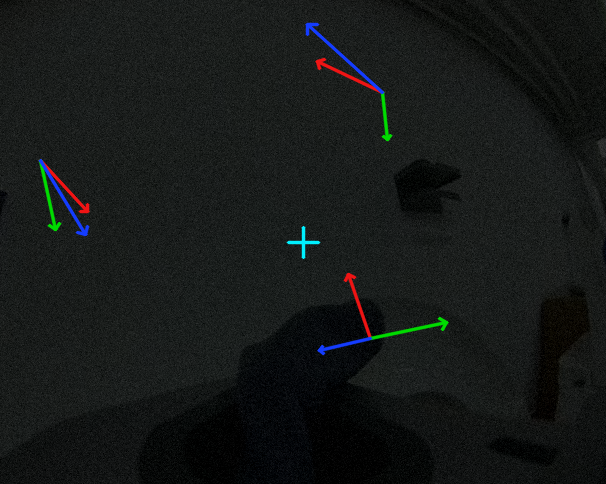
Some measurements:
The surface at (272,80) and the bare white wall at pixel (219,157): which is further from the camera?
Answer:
The surface at (272,80) sits farther back.
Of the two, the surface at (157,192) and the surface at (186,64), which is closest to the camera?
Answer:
That's the surface at (157,192).
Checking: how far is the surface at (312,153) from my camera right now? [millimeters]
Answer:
514 mm, roughly.
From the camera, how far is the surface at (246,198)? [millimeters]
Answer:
I'd say 435 mm.
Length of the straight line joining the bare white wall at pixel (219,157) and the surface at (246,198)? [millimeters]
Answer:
The distance is about 106 mm.
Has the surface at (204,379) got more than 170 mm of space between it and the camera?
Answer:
yes
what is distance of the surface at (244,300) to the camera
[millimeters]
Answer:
Estimated at 388 mm.
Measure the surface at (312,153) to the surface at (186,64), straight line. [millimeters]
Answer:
I get 407 mm.
